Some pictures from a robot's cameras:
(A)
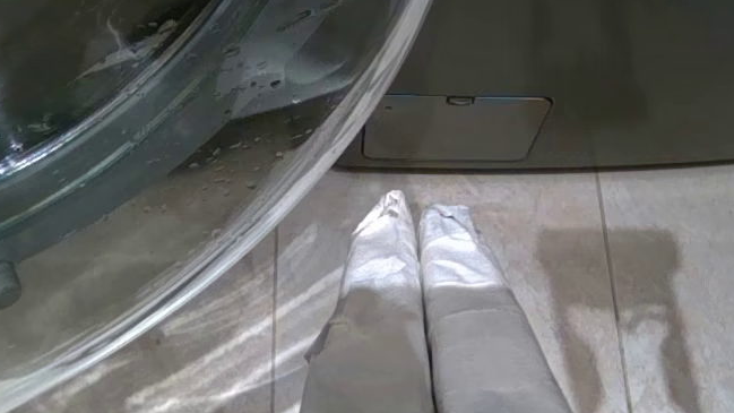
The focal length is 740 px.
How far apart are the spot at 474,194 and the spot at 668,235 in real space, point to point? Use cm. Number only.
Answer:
20.4
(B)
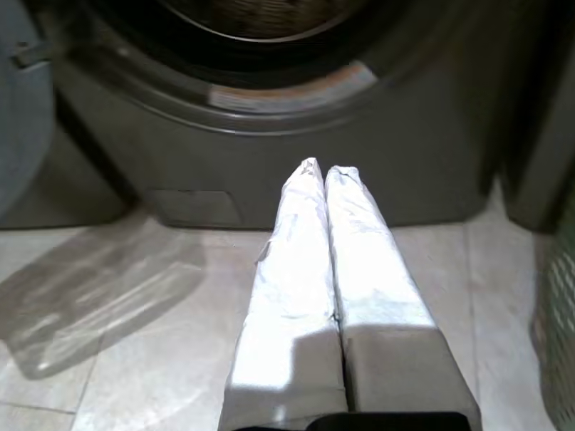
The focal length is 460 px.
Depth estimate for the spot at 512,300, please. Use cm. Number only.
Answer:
78.5
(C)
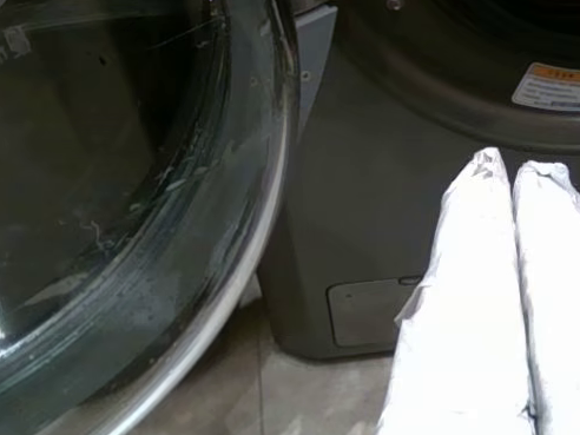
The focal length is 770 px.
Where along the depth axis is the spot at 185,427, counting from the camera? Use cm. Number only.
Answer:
83.0
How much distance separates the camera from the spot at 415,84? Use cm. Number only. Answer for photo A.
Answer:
62.9
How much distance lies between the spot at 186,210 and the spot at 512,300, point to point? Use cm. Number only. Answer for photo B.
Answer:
61.5
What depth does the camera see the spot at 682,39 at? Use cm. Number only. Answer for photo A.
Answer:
59.0
